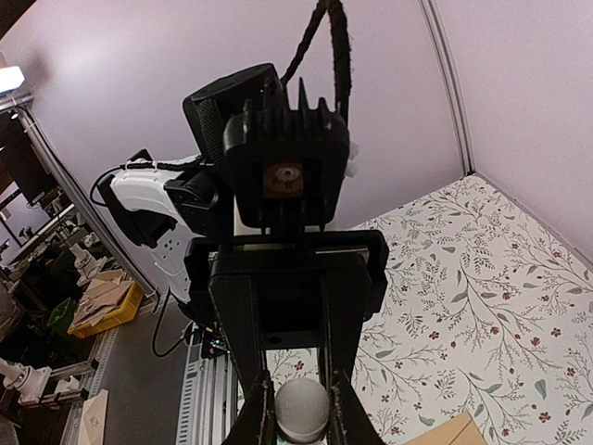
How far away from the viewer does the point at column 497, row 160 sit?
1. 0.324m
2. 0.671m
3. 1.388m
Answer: 2.
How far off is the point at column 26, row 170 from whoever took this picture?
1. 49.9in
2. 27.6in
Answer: 2.
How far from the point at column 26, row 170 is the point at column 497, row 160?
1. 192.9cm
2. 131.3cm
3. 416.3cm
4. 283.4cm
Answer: 2.
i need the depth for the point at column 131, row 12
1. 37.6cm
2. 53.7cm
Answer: 2.
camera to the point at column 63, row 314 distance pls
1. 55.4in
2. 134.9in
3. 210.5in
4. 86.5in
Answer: 4.
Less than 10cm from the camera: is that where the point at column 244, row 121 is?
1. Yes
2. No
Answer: 1.
